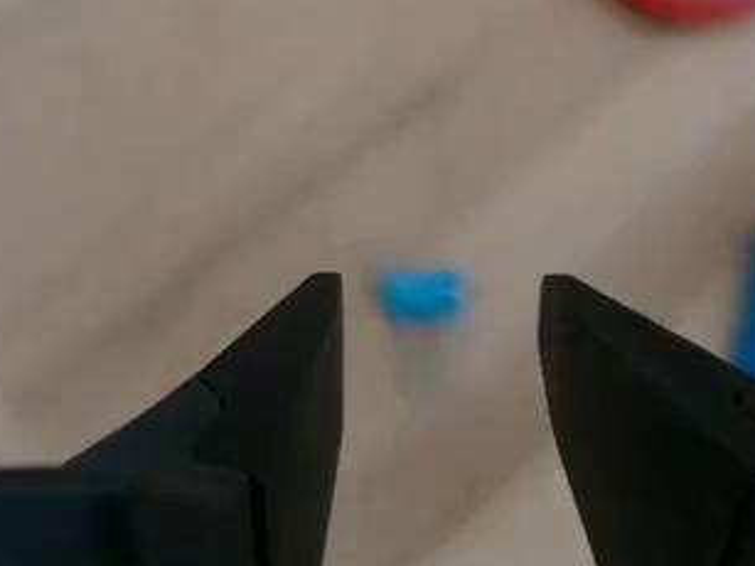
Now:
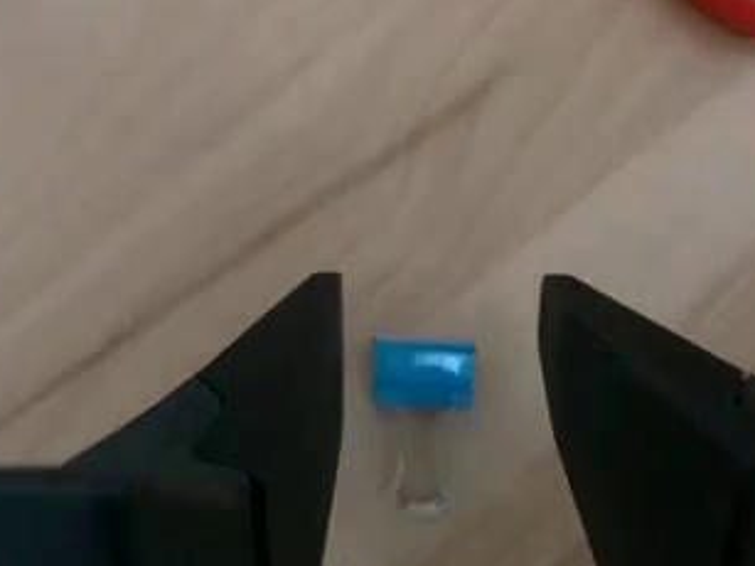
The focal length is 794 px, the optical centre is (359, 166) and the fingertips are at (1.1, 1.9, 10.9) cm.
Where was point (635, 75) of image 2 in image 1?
[576, 58]
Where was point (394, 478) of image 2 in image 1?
[404, 377]
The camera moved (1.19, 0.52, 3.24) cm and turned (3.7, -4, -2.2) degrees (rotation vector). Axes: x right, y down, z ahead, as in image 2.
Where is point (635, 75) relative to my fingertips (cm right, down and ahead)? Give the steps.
Same point in image 1: (576, 58)
Lens distortion: small
With the camera's turn undone = (576, 58) rotated by (-3.7, 4, 2.2) degrees = (638, 118)
Disparity in y = 118 - 75 = 43 px
Pixels from centre = 118 - 166 = -48 px
Depth = (focal length * move down - pixels from centre * move ahead) / disparity = (794 * 0.52 - (-48) * 3.24) / 43 = (412.88 - (-155.52)) / 43 = 568.4 / 43 = 13.2 cm
Right of the camera = (x - centre x) * depth / focal length = (635 - 359) * 13.2 / 794 = 4.6 cm
Down from the camera = (y - centre y) * depth / focal length = (75 - 166) * 13.2 / 794 = -1.5 cm
From the fingertips = (right, down, depth) - fingertips = (4.6, -1.5, 13.2) - (1.1, 1.9, 10.9) = (3.5, -3.4, 2.3) cm
Between the fingers? no
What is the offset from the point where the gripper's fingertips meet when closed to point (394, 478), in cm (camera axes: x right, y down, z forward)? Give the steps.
Same point in image 1: (404, 377)
Lens distortion: small
With the camera's turn undone = (404, 377) rotated by (-3.7, 4, 2.2) degrees = (452, 437)
Disparity in x = 452 - 394 = 58 px
Pixels from centre = 452 - 359 = 93 px
Depth = (focal length * move right - pixels from centre * move ahead) / disparity = (794 * 1.19 - 93 * 3.24) / 58 = (944.86 - 301.32) / 58 = 643.54 / 58 = 11.1 cm
Right of the camera = (x - centre x) * depth / focal length = (394 - 359) * 11.1 / 794 = 0.5 cm
Down from the camera = (y - centre y) * depth / focal length = (478 - 166) * 11.1 / 794 = 4.4 cm
From the fingertips = (right, down, depth) - fingertips = (0.5, 4.4, 11.1) - (1.1, 1.9, 10.9) = (-0.6, 2.5, 0.2) cm
Between the fingers? no
